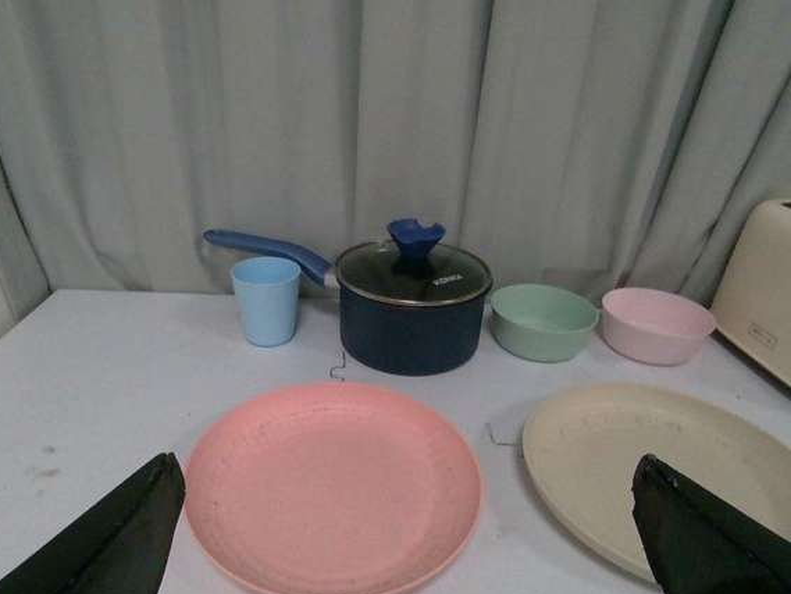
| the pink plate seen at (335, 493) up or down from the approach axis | down |
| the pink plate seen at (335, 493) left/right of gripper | left |
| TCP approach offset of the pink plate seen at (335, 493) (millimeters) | 246 |
